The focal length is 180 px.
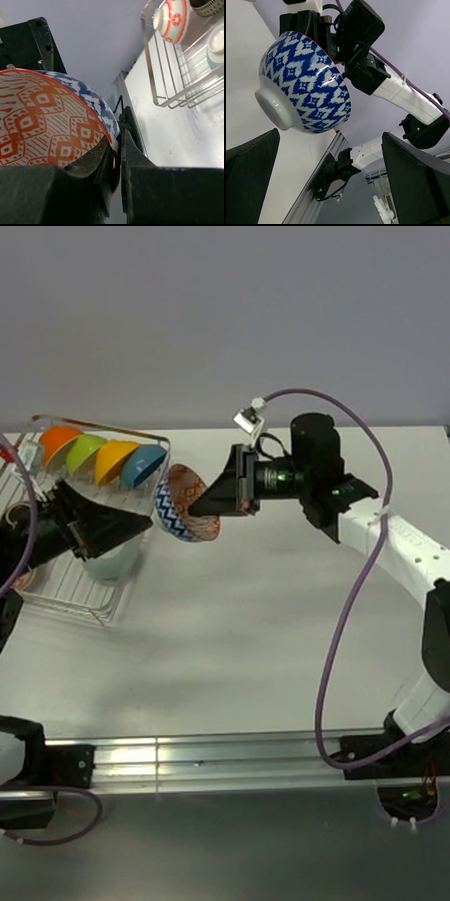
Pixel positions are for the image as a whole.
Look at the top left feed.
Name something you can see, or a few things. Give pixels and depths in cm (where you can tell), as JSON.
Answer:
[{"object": "rack", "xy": [158, 99]}, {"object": "red-and-white patterned bowl", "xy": [172, 19], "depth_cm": 40.7}]

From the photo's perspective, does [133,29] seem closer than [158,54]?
No

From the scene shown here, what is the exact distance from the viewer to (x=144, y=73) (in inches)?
25.09

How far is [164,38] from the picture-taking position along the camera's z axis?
45.5 cm

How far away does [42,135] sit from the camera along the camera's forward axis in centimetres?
17.7

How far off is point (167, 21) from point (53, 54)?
30.1 centimetres

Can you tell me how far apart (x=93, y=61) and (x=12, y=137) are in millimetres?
621

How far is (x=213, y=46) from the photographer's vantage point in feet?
1.000

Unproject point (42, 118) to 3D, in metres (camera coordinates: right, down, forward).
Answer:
(-0.063, 0.006, 0.172)

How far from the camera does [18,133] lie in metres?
0.170

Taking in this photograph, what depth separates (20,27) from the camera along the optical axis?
0.801 ft

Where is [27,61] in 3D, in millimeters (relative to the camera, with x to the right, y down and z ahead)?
(-115, -68, 258)

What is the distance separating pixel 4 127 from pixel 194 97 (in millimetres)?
386

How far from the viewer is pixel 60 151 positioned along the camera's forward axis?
0.180 meters

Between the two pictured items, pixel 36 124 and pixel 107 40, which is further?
pixel 107 40

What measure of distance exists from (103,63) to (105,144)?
68.4 cm

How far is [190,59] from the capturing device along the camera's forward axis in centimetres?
45.2

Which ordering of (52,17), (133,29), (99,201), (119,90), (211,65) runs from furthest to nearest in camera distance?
(119,90), (133,29), (52,17), (211,65), (99,201)
